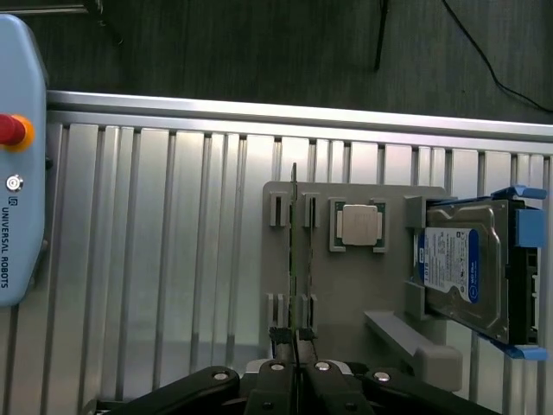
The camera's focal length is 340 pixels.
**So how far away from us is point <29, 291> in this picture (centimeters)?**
36.8 cm

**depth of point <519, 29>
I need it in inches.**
51.9 in

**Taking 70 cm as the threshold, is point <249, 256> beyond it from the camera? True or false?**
False

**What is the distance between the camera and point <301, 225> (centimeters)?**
37.4 cm

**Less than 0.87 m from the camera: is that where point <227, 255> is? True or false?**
True

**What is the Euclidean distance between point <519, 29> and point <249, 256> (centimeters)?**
156.0 cm

